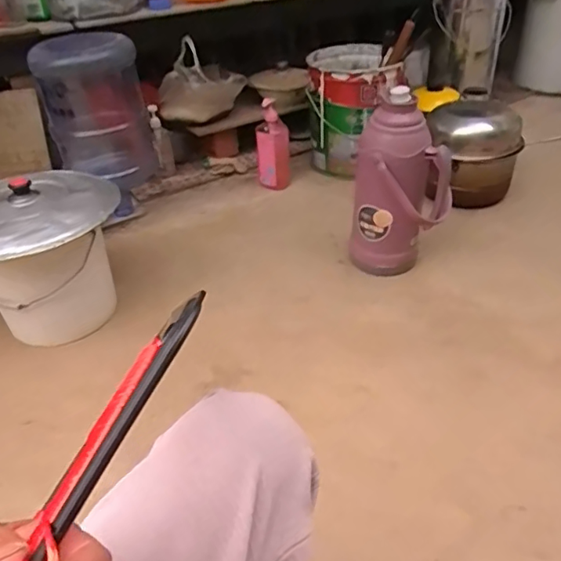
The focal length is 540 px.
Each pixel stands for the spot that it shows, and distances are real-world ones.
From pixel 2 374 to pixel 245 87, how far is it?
1156 millimetres

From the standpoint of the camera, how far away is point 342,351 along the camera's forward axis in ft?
3.466

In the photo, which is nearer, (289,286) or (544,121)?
(289,286)

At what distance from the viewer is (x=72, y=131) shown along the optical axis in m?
1.360

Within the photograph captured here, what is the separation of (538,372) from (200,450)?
88.2 cm

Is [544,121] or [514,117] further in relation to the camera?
[544,121]

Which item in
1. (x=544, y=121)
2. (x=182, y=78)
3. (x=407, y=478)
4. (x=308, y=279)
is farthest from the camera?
(x=544, y=121)

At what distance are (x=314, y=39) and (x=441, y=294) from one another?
3.663 ft

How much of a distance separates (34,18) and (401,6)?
1.225 m

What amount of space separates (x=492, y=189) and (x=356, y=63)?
23.91 inches

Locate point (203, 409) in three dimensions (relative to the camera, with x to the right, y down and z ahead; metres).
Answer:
(-0.051, 0.085, 0.353)

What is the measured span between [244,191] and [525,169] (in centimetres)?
87.1

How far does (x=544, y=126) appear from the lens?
6.156 feet

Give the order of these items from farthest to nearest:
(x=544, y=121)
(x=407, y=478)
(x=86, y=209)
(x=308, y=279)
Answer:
(x=544, y=121)
(x=308, y=279)
(x=86, y=209)
(x=407, y=478)

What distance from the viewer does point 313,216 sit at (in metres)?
1.508

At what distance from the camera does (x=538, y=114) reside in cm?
200.4

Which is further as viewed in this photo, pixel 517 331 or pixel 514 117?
pixel 514 117

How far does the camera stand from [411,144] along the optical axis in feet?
3.573

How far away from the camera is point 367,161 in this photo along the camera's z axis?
1.099 m

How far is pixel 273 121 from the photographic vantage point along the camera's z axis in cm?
153.5

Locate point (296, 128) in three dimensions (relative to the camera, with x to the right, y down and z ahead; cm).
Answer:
(5.7, -53.7, 189.0)

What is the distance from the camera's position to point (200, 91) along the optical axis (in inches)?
64.76

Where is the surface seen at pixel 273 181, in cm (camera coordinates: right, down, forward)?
(-2.0, -29.9, 161.8)
